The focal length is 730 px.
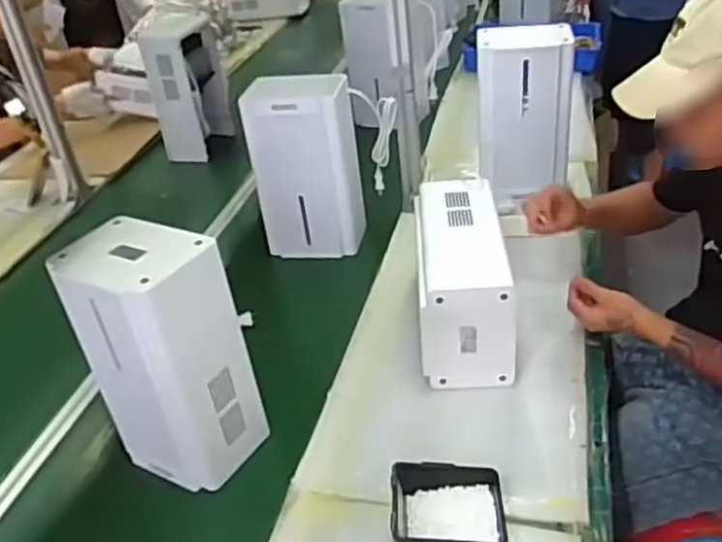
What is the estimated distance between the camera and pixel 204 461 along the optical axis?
1018 mm

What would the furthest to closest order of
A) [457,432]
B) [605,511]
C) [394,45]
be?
1. [394,45]
2. [457,432]
3. [605,511]

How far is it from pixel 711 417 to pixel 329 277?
817mm

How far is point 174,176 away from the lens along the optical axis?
2.05 metres

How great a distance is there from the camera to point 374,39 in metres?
1.97

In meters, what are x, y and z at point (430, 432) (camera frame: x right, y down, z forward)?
(0.103, 0.240, 1.083)

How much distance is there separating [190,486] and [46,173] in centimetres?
113.3

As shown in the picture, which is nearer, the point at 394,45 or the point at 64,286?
the point at 64,286

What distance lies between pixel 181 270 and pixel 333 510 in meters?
0.37

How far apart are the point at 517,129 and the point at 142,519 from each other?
1046 millimetres

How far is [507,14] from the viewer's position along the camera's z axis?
2602 millimetres

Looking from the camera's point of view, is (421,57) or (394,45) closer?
(394,45)

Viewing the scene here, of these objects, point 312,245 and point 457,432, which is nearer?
point 457,432

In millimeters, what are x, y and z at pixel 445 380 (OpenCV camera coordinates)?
(133, 171, 1143)

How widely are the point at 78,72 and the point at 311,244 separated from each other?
1.50 metres

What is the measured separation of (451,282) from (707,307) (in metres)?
0.46

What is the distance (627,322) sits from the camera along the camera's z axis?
114.2 cm

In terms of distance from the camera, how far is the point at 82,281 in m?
0.93

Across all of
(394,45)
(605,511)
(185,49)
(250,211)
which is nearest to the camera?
(605,511)

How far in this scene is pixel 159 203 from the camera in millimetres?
1898

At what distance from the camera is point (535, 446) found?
41.25 inches

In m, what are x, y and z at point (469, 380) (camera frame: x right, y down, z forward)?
(0.170, 0.171, 1.143)

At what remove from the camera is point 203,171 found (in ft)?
6.90
